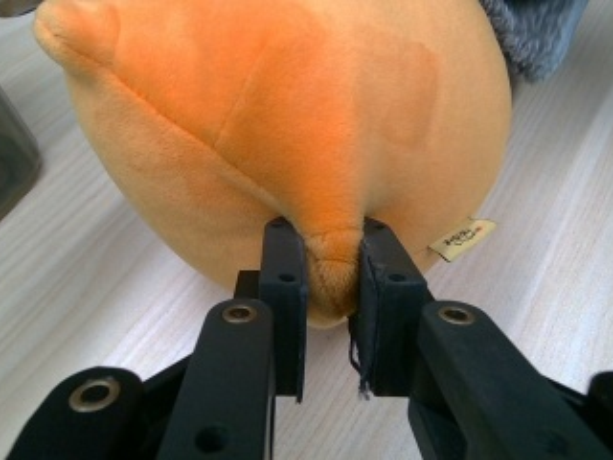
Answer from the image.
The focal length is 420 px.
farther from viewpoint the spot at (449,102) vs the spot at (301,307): the spot at (449,102)
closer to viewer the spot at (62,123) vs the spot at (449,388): the spot at (449,388)
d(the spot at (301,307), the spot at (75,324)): 13.2 centimeters
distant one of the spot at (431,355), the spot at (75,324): the spot at (75,324)
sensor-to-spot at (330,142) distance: 9.3 centimeters
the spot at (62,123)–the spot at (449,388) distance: 25.2 centimeters
